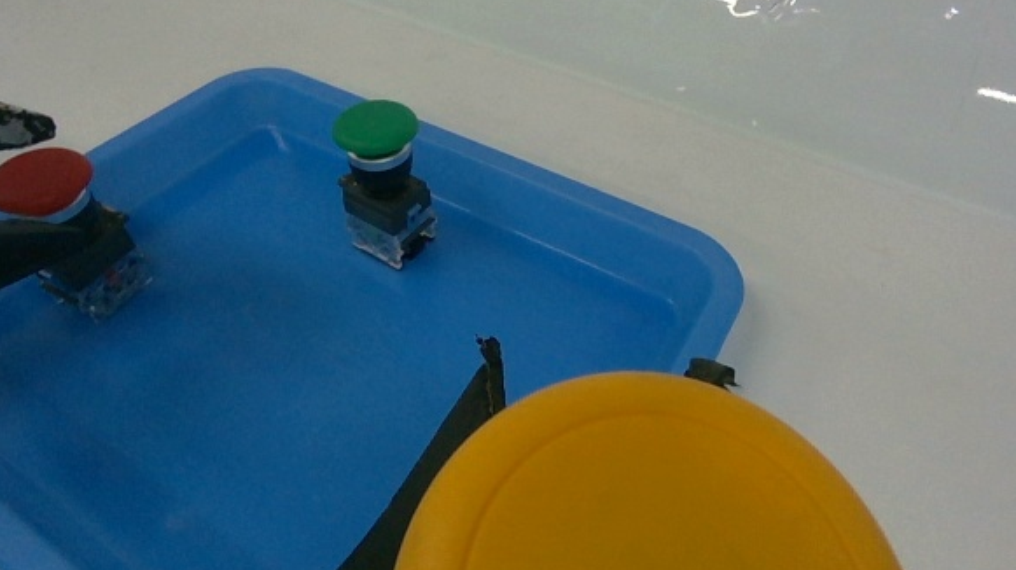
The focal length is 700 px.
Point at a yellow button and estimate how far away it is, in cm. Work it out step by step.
Pixel: (654, 521)
Edges: (420, 503), (862, 503)
Apparent span = 862 - 420 = 442 px
Physical span ≈ 4.4 cm
Depth = focal length · physical span / apparent span = 700 · 4.4 / 442 = 7.0 cm
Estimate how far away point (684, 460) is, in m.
0.068
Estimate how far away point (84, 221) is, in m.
0.294
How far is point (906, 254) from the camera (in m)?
0.370
